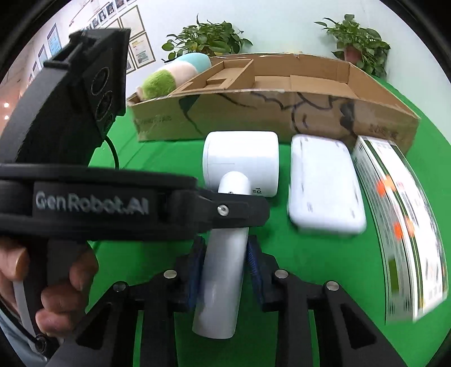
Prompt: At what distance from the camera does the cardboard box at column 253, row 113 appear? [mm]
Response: Approximately 172 mm

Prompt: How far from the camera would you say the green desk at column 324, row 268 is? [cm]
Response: Approximately 10.4 cm

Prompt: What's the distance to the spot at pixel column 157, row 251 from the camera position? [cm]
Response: Approximately 13.9 cm

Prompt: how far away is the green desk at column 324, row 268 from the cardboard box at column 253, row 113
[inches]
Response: Approximately 6.5 in

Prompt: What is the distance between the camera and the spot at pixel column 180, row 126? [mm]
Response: Approximately 216 mm

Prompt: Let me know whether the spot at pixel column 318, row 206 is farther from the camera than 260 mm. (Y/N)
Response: N

